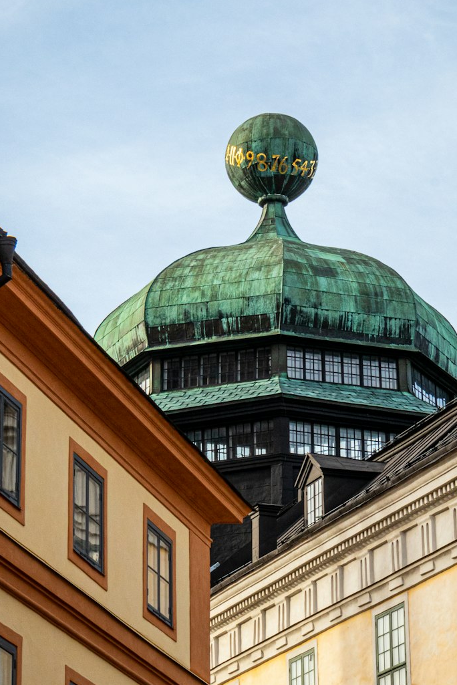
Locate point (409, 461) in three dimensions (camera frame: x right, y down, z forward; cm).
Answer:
(324, 213, 3561)

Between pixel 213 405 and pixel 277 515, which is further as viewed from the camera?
pixel 213 405

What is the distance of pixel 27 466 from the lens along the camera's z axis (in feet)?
74.5

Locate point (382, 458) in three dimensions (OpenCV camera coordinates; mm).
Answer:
(3178, 2399, 41047)

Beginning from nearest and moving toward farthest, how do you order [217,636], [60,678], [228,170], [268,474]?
[60,678] → [217,636] → [268,474] → [228,170]

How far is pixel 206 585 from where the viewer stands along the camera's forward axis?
29039 millimetres

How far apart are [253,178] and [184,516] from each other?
33417 mm

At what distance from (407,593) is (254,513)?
8.60m

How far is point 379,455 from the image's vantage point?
4186cm

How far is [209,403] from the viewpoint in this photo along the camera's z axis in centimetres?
5180

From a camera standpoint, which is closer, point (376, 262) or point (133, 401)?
point (133, 401)

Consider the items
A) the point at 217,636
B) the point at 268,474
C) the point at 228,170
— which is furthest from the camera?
the point at 228,170

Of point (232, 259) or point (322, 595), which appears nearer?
point (322, 595)

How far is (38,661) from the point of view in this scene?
22.1 metres

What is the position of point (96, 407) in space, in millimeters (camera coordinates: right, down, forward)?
(-1670, 820, 25188)

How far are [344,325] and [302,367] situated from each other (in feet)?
6.04

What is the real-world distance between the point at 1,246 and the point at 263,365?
106 feet

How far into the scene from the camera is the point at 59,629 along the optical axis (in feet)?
75.2

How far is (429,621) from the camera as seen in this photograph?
32161 mm

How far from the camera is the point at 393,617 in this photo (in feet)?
110

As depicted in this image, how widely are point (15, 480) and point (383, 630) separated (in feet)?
42.3

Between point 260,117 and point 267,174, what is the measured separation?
187 cm

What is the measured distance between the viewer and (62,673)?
22828mm
